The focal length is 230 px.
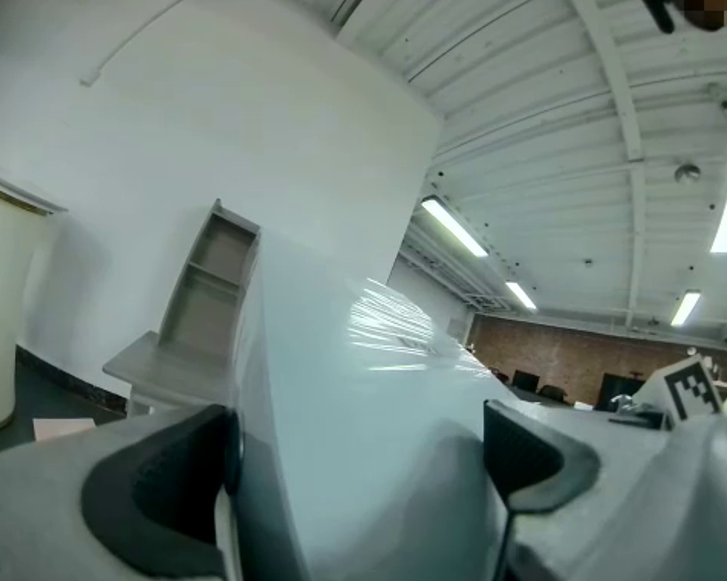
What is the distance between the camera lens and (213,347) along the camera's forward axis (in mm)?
895

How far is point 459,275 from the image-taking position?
4.581 m

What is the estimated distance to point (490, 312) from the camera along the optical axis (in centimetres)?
562.5

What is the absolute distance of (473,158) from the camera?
196.0 centimetres

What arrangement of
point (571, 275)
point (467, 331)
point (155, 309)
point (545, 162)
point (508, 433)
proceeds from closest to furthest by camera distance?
point (508, 433)
point (155, 309)
point (545, 162)
point (571, 275)
point (467, 331)

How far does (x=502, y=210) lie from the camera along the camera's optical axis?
2.466 meters

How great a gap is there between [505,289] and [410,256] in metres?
2.185

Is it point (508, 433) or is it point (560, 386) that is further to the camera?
point (560, 386)

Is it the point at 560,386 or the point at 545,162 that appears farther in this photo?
the point at 560,386

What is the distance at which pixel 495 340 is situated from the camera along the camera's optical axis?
5.303m

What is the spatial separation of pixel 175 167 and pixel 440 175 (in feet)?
7.975

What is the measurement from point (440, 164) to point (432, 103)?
735mm

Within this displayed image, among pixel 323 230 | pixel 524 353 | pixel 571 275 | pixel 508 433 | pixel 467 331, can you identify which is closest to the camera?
pixel 508 433

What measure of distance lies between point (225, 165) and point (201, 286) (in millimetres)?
551

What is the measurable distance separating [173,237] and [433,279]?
507.5 centimetres

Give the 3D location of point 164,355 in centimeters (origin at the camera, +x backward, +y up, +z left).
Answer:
(-65.8, -22.7, 71.4)

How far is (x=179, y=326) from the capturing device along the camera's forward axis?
0.818 m

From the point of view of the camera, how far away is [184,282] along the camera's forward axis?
0.785m

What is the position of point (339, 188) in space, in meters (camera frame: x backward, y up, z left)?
(-1.189, 0.550, 0.131)

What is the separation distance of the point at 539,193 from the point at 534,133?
2.406 ft

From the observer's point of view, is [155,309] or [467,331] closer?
[155,309]

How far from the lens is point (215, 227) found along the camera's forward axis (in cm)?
87.5

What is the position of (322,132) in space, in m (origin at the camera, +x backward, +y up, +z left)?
(-1.116, 0.865, 0.223)
